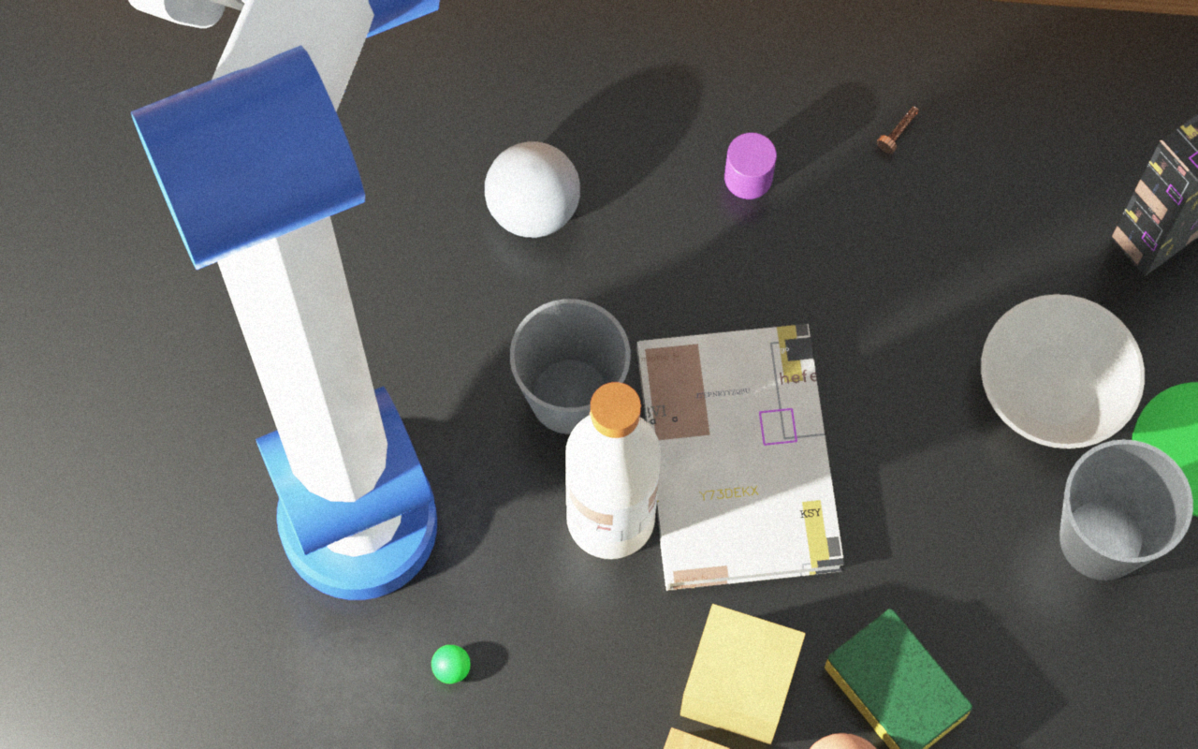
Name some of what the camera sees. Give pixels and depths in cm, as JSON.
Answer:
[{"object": "cube", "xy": [741, 673], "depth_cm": 165.7}, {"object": "bowl", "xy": [1062, 371], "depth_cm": 179.1}]

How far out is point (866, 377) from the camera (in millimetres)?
1793

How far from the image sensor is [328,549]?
5.617ft

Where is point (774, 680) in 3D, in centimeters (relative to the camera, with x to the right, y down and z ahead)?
(11.3, 19.7, 165.6)

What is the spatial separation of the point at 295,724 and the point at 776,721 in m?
0.32

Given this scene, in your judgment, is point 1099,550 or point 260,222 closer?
point 260,222

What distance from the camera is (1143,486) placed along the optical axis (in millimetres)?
1722

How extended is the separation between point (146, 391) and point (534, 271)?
0.931 ft

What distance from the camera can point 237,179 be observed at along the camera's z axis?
1197 mm

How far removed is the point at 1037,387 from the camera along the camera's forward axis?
5.863 feet

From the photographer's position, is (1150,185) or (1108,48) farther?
(1108,48)

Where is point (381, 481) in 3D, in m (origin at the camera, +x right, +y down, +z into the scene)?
(-0.136, 0.067, 1.603)

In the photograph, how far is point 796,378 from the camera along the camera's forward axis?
177.4 cm

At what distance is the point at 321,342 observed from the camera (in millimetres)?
1381

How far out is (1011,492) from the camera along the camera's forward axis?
176.5cm

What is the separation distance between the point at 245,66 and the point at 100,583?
608 mm

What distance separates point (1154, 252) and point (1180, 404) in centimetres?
10.7
